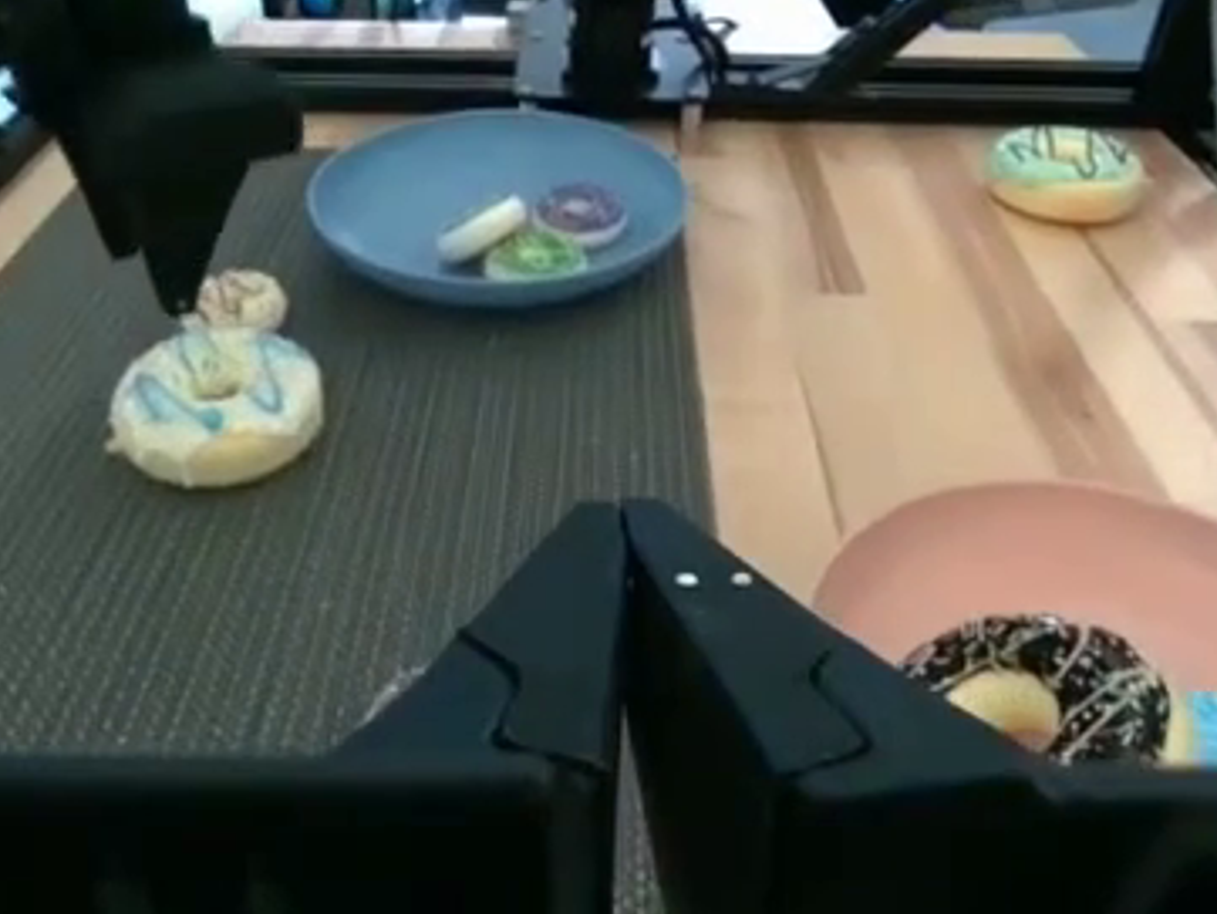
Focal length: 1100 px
Does the tiny cream donut at [1063, 170] fail to be nearer the camera than the white donut at [217, 409]?
Yes.
Pulling the white donut at [217, 409] toward the side edge of the photo it's closest to: left or right?
Left.
Taking the top-left corner as the origin, which would have the minimum y pixel coordinate, the white donut at [217, 409] or the small purple donut at [581, 214]?
The small purple donut.
If the photo were rotated 180 degrees, would the small purple donut at [581, 214] be to the right or left of the white donut at [217, 409]?
Left.
